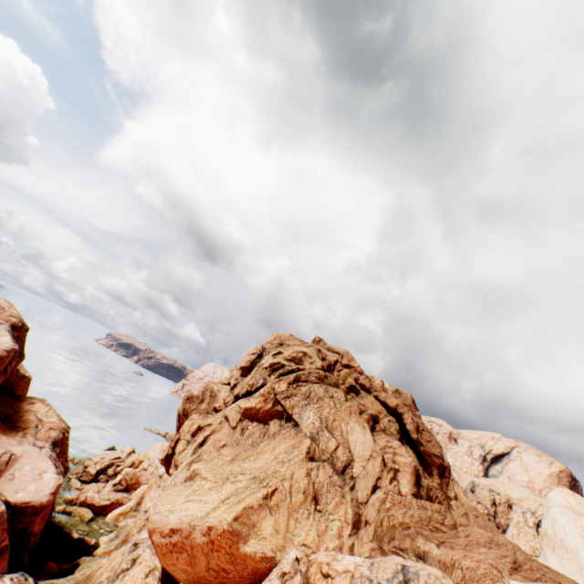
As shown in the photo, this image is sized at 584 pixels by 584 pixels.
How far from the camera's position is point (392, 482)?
30.1 meters

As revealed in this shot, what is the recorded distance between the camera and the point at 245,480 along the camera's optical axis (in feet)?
86.2

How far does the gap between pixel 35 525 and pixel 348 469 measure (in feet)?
98.5

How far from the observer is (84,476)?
52844 millimetres

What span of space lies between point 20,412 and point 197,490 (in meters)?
23.8

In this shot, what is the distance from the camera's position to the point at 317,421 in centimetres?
3125

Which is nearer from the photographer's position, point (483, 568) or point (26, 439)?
point (483, 568)

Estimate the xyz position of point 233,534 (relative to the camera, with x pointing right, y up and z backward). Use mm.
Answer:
(-4504, -18538, -22344)

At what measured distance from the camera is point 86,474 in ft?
175

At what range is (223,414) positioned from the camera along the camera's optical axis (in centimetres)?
3225

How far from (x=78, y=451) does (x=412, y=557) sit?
71932mm

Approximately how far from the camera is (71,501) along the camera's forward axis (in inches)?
1793

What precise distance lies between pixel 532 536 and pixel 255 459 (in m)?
97.3

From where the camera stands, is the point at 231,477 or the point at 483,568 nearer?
the point at 483,568

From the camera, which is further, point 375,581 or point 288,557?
point 288,557

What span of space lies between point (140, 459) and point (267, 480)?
151 feet

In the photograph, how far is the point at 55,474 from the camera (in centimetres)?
2920

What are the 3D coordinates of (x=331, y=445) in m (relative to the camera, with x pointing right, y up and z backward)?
(4.03, -15.61, -29.64)

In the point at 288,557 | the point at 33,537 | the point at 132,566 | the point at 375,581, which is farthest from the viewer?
the point at 33,537

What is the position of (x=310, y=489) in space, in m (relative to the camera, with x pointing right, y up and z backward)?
(1.66, -17.58, -25.98)

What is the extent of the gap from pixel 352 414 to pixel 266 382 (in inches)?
413

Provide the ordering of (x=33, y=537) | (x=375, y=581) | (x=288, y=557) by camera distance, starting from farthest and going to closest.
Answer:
1. (x=33, y=537)
2. (x=288, y=557)
3. (x=375, y=581)

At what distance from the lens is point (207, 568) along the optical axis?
22453 millimetres
